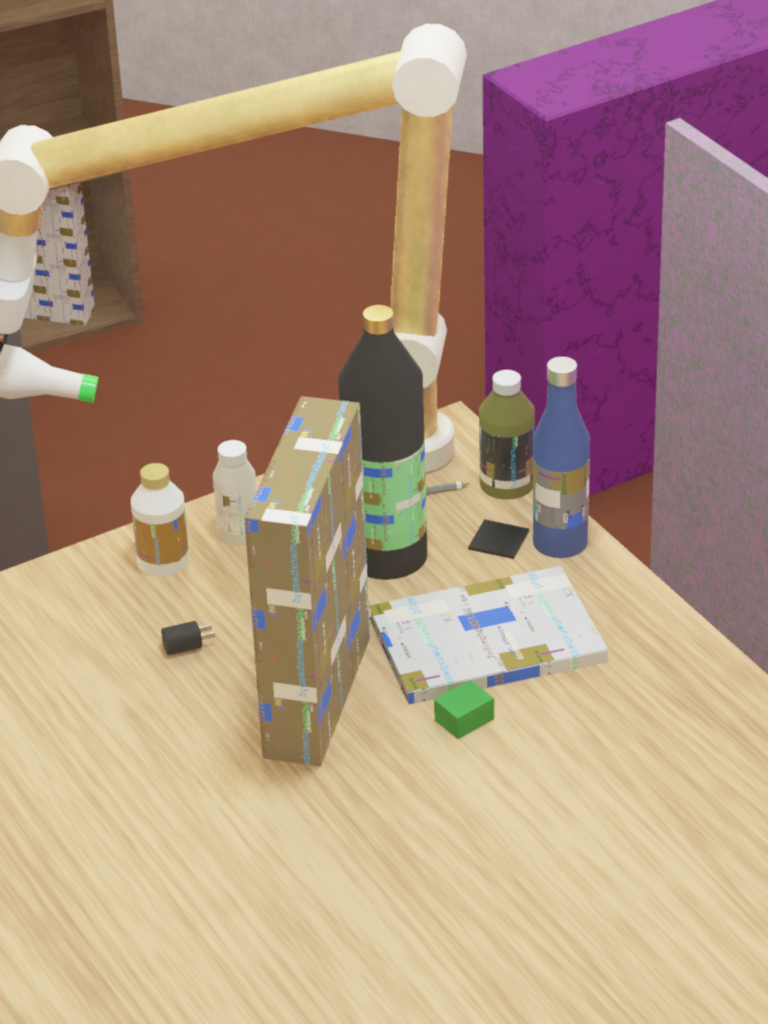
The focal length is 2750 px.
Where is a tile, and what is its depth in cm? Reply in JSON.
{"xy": [498, 539], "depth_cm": 299.5}
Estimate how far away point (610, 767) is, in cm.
270.4
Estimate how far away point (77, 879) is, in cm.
260.2
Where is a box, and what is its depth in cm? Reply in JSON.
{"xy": [308, 579], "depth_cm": 257.5}
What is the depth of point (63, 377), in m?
3.136
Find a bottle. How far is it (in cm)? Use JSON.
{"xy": [233, 491], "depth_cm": 296.3}
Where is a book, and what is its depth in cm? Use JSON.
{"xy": [487, 634], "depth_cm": 284.7}
